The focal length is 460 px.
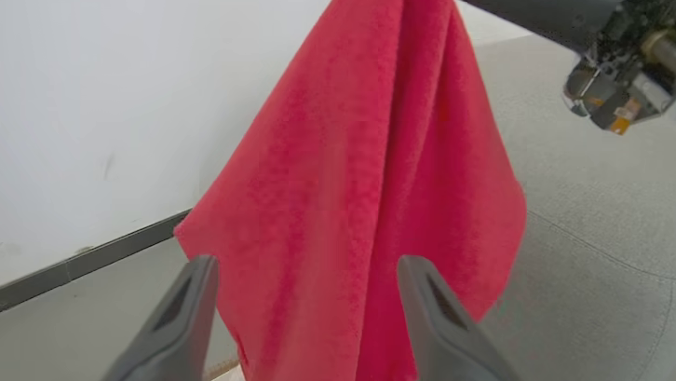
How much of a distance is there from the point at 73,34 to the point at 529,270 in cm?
61.9

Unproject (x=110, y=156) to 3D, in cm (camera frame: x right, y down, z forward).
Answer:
(-35.3, -5.3, 69.0)

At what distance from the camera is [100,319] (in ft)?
2.242

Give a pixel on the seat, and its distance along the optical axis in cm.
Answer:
[607, 255], 45.6 cm

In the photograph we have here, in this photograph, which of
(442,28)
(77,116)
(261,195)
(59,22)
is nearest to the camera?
(442,28)

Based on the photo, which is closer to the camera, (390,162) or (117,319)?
(390,162)

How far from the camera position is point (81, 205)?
694mm

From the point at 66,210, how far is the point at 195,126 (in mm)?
246

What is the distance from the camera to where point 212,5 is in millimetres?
695

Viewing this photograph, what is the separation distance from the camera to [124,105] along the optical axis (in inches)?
26.30

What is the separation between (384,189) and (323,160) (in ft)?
0.081

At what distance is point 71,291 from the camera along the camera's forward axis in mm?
721

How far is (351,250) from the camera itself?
0.149 metres

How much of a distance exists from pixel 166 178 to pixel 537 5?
0.715 metres

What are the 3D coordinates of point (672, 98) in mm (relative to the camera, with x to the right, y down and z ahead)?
(144, -40, 200)

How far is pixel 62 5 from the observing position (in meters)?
0.543

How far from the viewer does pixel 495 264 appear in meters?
0.185

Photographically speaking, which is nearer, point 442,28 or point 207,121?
point 442,28

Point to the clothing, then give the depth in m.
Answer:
(365, 163), 0.153 m
